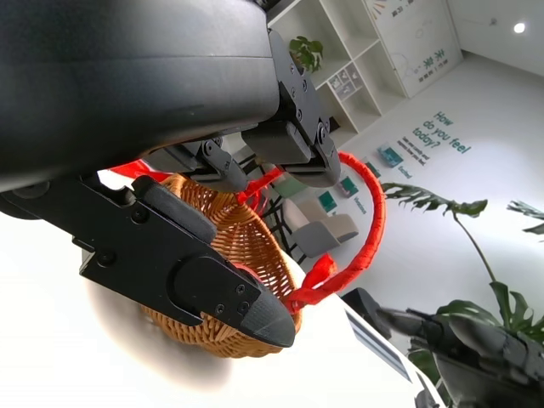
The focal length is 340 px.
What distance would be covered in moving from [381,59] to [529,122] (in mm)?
1679

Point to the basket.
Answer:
[217, 246]

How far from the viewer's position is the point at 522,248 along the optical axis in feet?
7.645

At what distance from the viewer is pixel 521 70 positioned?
10.281ft

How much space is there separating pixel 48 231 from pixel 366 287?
2.898 m

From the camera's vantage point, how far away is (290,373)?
16.99 inches

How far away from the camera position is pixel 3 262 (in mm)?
215

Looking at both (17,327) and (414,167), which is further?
(414,167)

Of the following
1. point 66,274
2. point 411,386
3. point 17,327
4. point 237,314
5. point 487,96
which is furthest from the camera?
point 487,96

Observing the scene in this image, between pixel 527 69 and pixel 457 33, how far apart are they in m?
0.882

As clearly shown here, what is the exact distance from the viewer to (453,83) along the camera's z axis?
11.804 ft

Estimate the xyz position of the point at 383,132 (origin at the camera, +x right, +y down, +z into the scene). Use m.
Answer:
(1.234, -0.830, 3.875)

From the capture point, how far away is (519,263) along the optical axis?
7.523ft

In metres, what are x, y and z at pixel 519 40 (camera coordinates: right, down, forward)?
(2.105, -1.419, 2.888)

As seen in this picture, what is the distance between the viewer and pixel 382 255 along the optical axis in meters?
2.985

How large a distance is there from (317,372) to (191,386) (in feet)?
0.885

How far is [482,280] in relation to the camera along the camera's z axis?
7.805ft

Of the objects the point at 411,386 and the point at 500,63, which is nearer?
the point at 411,386
